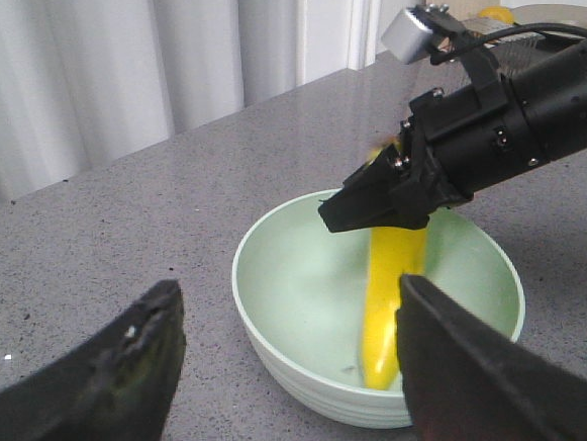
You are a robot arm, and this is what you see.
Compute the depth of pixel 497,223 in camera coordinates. 557 mm.
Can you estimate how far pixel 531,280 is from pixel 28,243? 496 mm.
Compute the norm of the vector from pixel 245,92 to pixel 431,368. 741 mm.
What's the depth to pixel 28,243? 504 mm.
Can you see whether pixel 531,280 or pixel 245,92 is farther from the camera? Pixel 245,92.
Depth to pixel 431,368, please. 94 mm.
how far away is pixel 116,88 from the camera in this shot 632 mm.
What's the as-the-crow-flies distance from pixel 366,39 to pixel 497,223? 473 mm.
